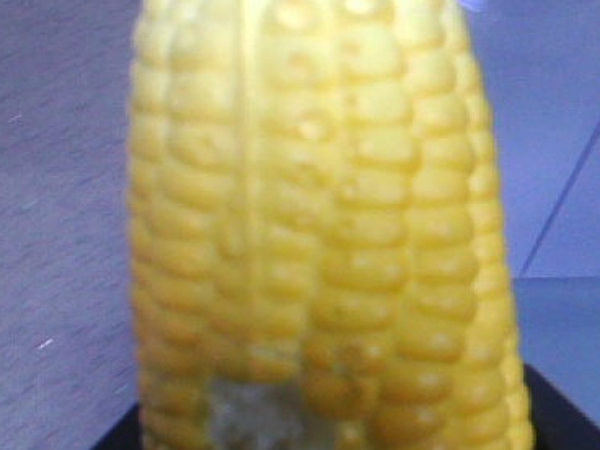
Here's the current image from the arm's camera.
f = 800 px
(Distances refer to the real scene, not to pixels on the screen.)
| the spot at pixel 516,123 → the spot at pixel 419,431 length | 81.2 cm |
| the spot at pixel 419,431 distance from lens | 8.3 cm |
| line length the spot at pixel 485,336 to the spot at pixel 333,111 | 2.9 cm |
